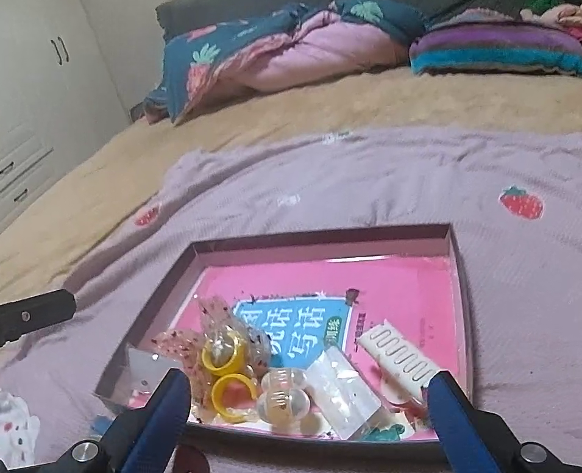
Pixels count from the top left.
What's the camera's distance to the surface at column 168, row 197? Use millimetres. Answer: Somewhere near 638 mm.
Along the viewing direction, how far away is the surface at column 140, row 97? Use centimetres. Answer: Approximately 263.5 cm.
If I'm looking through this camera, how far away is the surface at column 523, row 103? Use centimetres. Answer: Around 70.2 cm.
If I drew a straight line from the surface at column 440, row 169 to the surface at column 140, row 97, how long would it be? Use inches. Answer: 107.7 in or so.
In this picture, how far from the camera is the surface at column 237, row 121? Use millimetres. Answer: 1092 mm, roughly.
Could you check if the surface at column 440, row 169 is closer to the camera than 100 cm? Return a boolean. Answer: True
